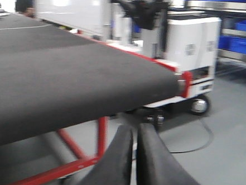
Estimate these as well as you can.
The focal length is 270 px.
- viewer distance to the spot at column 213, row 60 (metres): 2.25
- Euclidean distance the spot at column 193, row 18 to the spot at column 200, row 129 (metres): 0.89
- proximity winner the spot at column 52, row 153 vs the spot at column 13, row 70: spot at column 13, row 70
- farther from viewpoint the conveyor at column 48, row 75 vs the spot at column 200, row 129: spot at column 200, row 129
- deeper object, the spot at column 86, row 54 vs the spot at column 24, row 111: spot at column 86, row 54
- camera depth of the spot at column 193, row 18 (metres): 2.13
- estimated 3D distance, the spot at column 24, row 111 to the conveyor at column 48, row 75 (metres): 0.26
